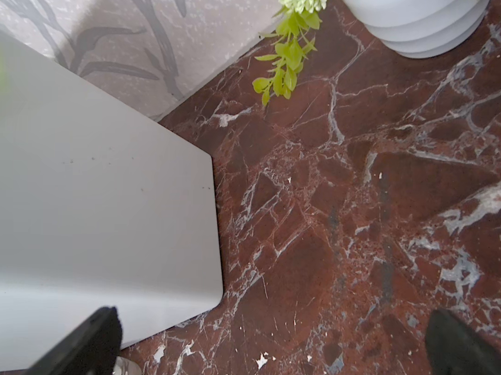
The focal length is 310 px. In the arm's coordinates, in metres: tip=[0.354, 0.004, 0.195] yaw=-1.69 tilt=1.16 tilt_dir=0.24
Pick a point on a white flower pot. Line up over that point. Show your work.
White flower pot: at (420, 11)
Where the gripper would land: (429, 339)
Offset right in the image ~ 0.067 m, ignoring height (the point only appears left of the landing spot because of the viewpoint)
Offset up in the image ~ 0.198 m
Image right, in the arm's axes = (cos(yaw), sin(yaw)) = (cos(-1.69), sin(-1.69)) = (-0.119, -0.993)
Image up, in the arm's axes = (-sin(yaw), cos(yaw)) = (0.993, -0.119)
Move = offset right * image right + offset up * image up = 0.067 * (-0.119, -0.993) + 0.198 * (0.993, -0.119) = (0.189, -0.090) m
Target = tip + move = (0.354, 0.004) + (0.189, -0.090) = (0.543, -0.086) m
Length of the move = sqrt(0.189**2 + (-0.090)**2) = 0.209 m
Lined up already (within 0.02 m)? 0.209 >= 0.02, so no
